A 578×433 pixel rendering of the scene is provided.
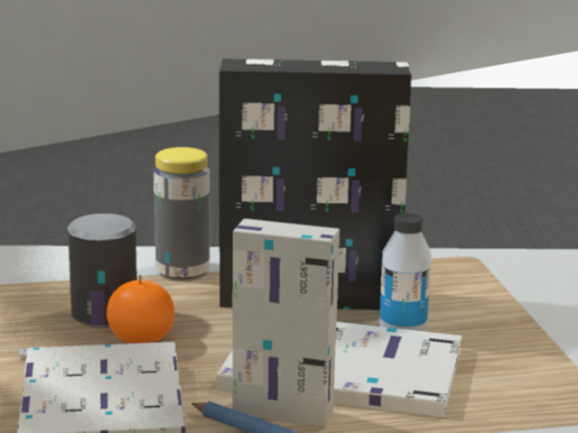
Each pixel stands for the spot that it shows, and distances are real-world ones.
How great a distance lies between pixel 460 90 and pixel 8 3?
2115 mm

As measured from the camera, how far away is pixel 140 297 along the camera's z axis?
138.3cm

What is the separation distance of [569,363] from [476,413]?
6.26 inches

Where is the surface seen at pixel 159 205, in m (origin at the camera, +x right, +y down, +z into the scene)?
(-0.153, -0.013, 1.559)

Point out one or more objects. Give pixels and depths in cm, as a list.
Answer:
- box [284, 321]: 122.5 cm
- jar [181, 213]: 155.0 cm

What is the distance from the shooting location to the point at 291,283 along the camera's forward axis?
121.1cm

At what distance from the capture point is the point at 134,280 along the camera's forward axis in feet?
4.776

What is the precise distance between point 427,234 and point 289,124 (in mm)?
2776

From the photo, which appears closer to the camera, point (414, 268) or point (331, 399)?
point (331, 399)

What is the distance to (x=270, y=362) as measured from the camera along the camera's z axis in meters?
1.243

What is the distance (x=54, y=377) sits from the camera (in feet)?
4.196

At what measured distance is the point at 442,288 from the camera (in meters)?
1.576

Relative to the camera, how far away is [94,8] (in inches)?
195.48

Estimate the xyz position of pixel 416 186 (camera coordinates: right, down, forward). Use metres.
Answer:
(0.446, -0.105, 4.619)

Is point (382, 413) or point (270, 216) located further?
point (270, 216)

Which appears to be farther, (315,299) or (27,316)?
(27,316)

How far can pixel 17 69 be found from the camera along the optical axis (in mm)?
4846

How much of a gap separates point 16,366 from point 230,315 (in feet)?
0.835
